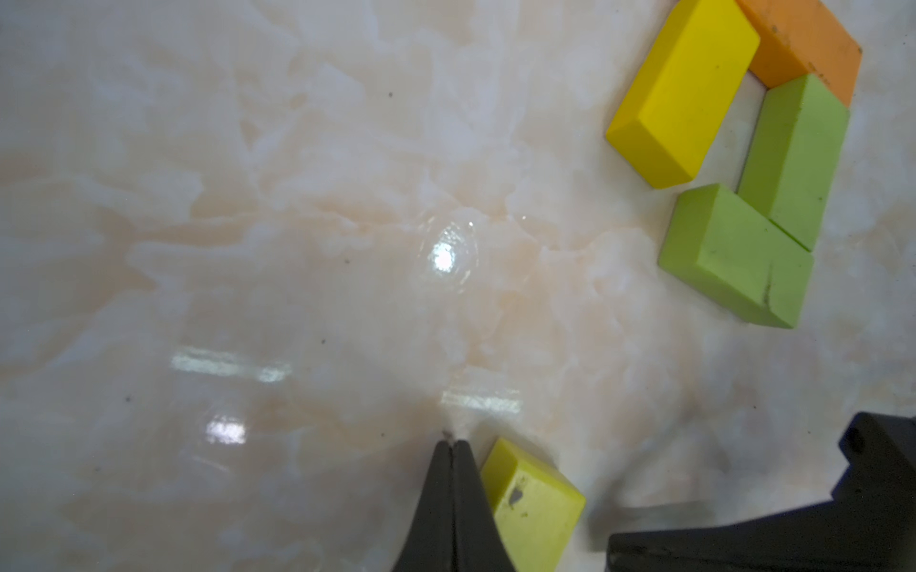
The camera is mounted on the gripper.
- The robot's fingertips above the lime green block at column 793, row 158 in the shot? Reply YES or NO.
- NO.
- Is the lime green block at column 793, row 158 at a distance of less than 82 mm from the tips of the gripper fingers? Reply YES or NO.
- NO
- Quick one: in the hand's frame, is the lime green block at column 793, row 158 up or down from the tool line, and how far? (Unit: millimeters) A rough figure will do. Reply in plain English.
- The gripper should go 72 mm up.
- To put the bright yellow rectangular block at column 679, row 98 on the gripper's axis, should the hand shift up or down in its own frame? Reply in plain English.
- Move the gripper up.
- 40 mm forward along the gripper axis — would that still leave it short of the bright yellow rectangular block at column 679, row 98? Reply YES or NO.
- YES
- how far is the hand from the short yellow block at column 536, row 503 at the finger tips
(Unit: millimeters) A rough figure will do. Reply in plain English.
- It's 25 mm.
